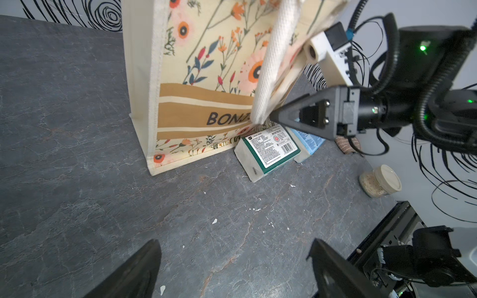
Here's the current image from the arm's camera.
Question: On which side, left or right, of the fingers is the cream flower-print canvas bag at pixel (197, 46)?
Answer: Left.

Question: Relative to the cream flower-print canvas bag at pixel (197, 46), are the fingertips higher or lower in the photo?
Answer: Lower.

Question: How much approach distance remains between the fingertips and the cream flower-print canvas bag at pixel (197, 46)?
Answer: ~119 mm.

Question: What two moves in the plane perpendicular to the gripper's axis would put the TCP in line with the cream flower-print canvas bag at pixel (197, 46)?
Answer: Left by 36 mm and up by 100 mm.

